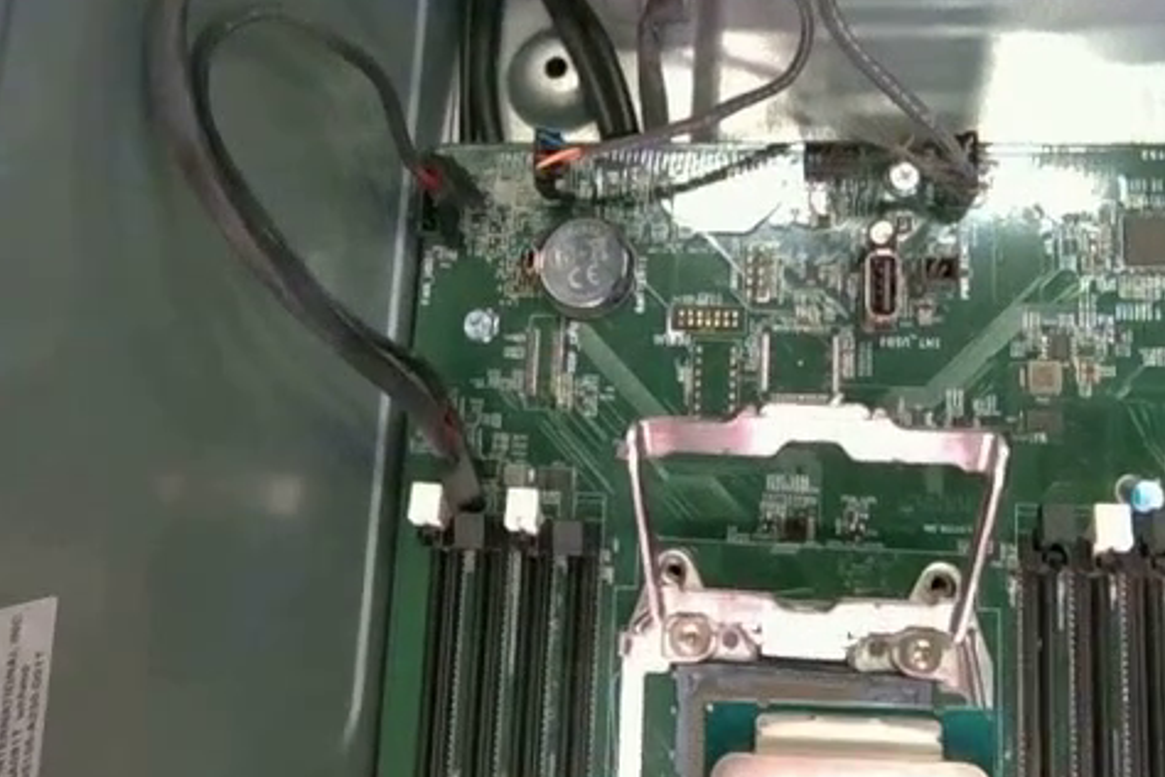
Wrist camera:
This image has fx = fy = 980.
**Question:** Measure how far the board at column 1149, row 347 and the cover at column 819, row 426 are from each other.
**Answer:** Looks like 0.092 meters.

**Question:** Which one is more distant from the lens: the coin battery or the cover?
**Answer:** The more distant is the coin battery.

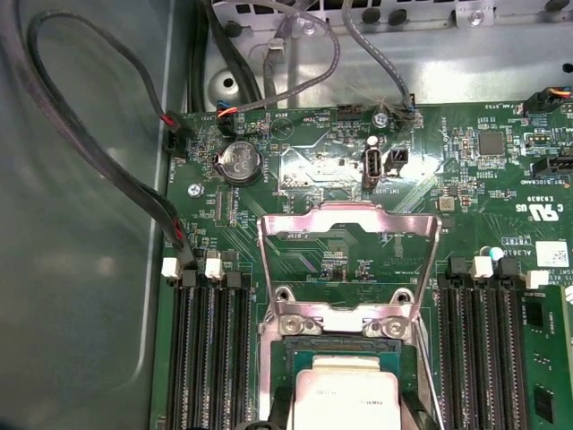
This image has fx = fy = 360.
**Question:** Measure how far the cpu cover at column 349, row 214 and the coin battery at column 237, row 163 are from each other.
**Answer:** Looks like 0.084 meters.

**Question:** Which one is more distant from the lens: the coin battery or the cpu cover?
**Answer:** The more distant is the coin battery.

